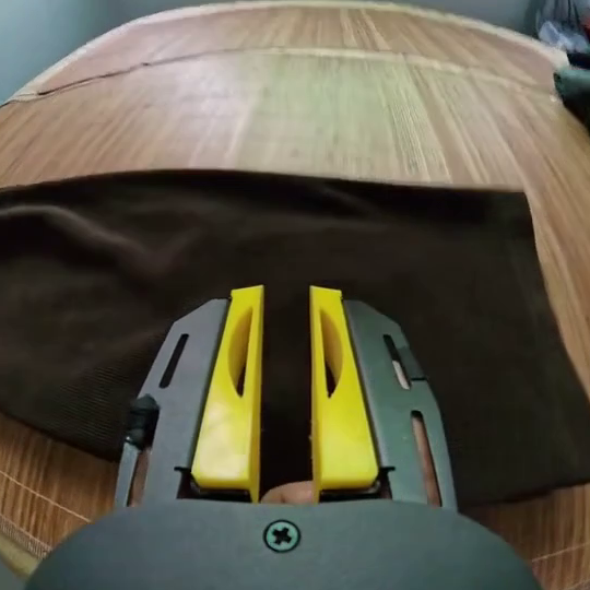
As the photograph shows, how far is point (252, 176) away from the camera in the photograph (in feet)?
1.003

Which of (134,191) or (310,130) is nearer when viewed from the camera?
(134,191)

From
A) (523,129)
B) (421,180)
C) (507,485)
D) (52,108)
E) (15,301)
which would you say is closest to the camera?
(507,485)

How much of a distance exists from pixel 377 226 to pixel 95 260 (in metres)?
0.278

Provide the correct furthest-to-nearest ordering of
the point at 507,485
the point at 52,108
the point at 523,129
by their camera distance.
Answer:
the point at 52,108
the point at 523,129
the point at 507,485

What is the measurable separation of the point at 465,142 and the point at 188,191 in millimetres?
391

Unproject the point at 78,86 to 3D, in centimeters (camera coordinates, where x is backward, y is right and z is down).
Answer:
(-58.5, -58.4, -57.4)

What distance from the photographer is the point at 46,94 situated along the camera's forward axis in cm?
60.4

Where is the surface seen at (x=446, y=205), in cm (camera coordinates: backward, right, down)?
(-28.2, 15.4, -9.0)

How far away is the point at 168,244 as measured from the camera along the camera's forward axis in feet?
0.888

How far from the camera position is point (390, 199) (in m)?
0.293

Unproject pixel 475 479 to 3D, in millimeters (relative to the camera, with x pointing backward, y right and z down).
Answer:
(-170, 129, 128)

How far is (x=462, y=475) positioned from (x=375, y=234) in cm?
21.3

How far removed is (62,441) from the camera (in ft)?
0.609

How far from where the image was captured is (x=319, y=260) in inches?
10.36

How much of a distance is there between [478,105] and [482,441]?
56.5 centimetres

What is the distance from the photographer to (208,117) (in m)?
0.412

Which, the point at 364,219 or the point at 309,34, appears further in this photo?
the point at 309,34

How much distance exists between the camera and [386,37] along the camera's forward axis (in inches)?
25.43

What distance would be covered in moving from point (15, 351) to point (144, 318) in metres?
0.148

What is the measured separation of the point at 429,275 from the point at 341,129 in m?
0.253

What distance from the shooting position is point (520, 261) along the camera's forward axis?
0.254 metres

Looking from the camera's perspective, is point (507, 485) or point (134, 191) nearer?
point (507, 485)
